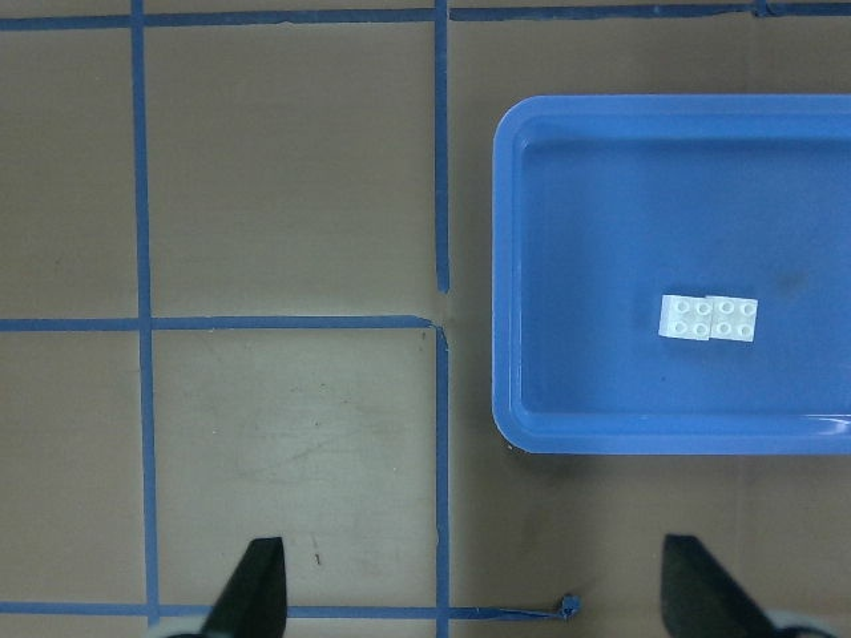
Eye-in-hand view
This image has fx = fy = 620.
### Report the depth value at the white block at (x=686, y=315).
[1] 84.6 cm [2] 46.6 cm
2

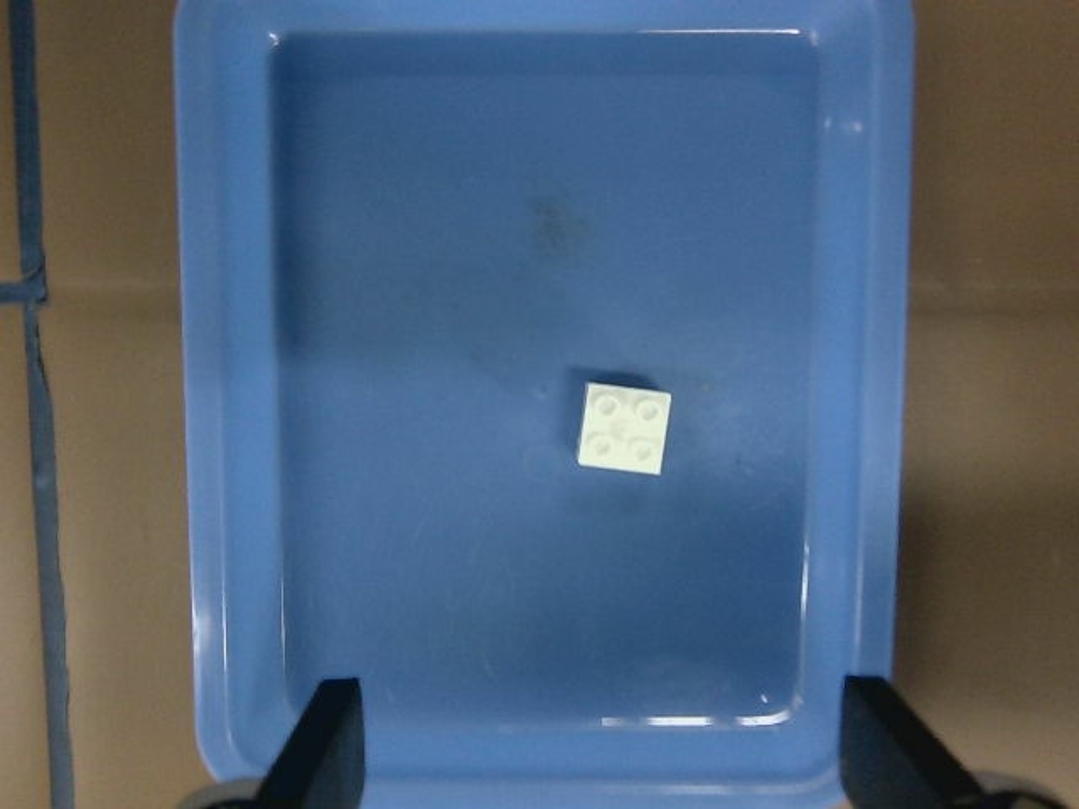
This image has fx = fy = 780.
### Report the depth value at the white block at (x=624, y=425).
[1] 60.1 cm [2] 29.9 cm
2

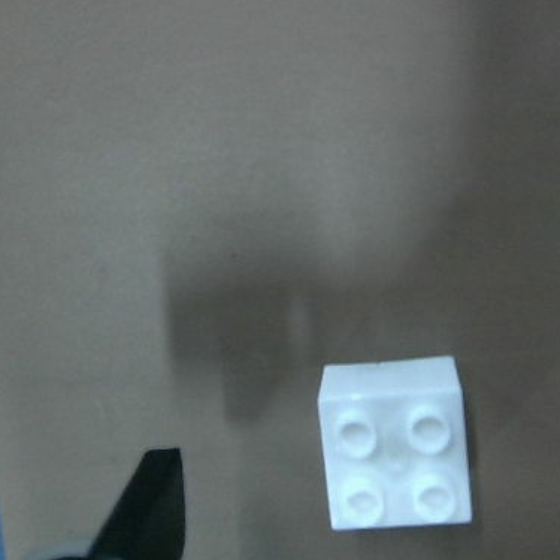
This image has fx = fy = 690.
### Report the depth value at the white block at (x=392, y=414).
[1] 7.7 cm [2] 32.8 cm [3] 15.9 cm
3

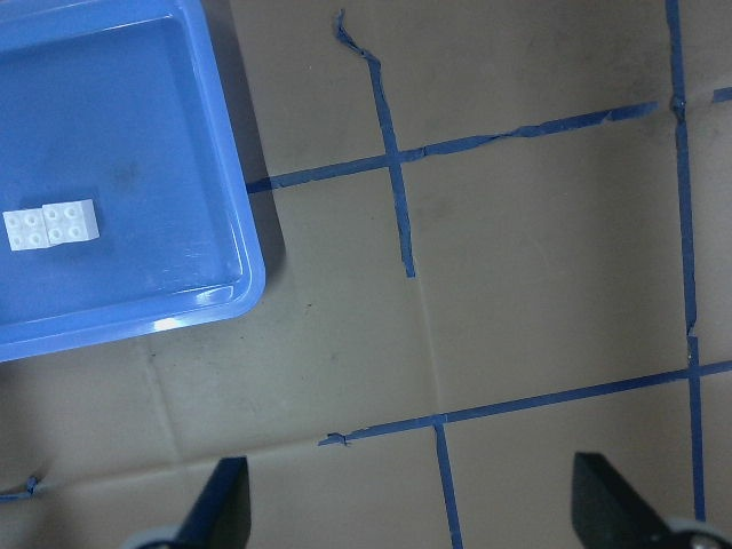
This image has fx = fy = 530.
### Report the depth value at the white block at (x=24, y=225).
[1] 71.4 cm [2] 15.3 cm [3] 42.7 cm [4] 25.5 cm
3

